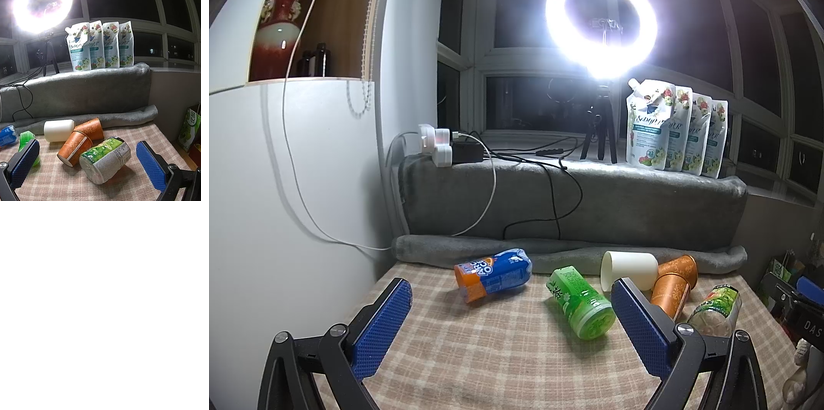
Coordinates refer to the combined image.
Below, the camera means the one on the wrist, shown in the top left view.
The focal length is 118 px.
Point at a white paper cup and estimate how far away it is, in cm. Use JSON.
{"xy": [58, 130], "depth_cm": 35.2}
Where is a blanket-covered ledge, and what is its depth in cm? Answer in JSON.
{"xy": [67, 94], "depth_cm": 41.3}
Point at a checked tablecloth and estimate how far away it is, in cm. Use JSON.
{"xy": [52, 193], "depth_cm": 21.2}
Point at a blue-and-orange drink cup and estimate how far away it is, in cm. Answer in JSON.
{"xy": [2, 137], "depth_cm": 34.3}
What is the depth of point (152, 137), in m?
0.34
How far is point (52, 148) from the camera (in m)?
0.36
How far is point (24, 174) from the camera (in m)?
0.07
